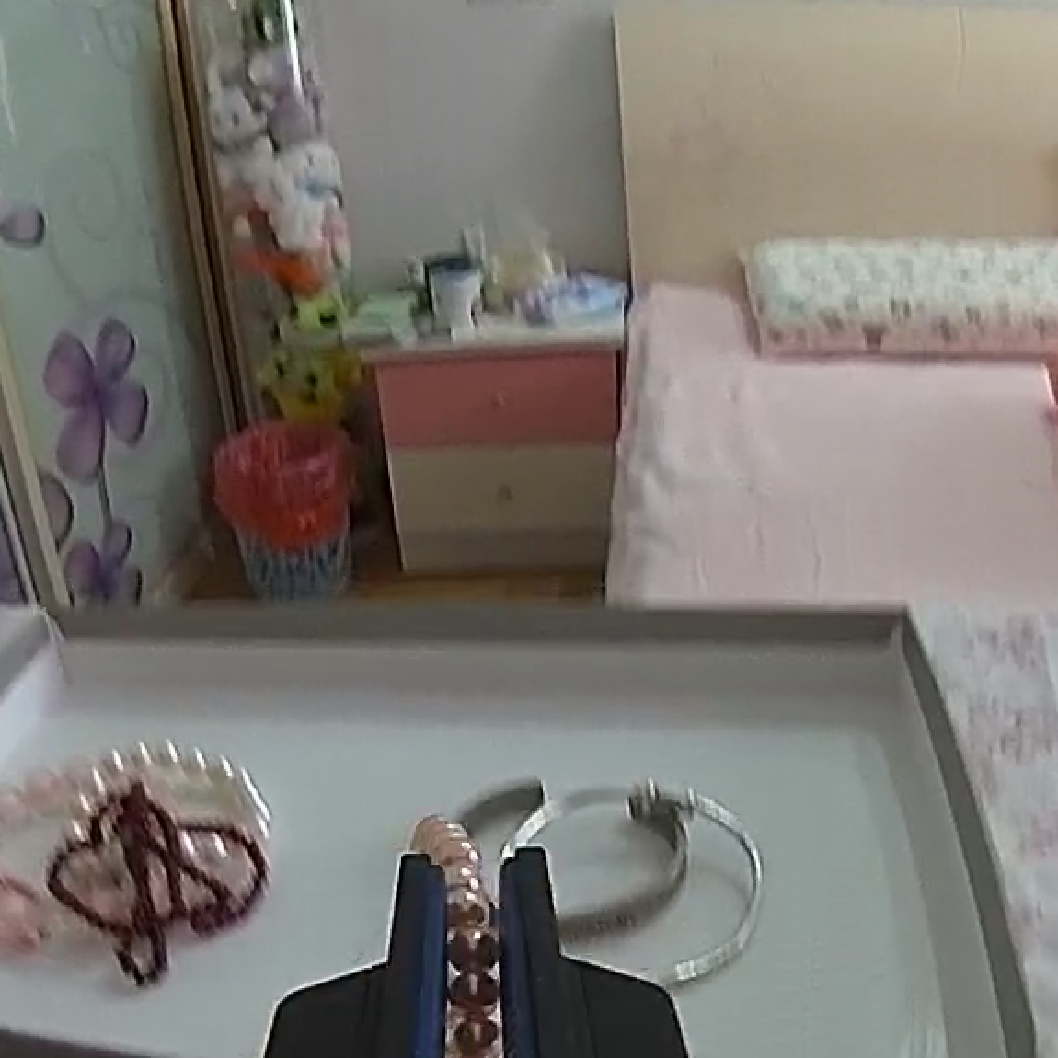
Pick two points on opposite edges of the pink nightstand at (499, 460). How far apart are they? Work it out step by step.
Real span ≈ 46.1 cm
Edge pixels: (494, 322), (503, 567)
Span in pixels = sqrt((503 - 494)^2 + (567 - 322)^2) = 245 px
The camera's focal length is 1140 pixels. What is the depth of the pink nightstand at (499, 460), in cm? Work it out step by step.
Distance from the camera = focal length * real span / span in pixels = 1140 * 46.1 / 245 = 214.5 cm
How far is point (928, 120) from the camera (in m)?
1.90
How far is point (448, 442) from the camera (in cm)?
206.7
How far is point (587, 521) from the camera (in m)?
2.08
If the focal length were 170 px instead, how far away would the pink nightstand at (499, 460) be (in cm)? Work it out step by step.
Distance from the camera = focal length * real span / span in pixels = 170 * 46.1 / 245 = 32.0 cm
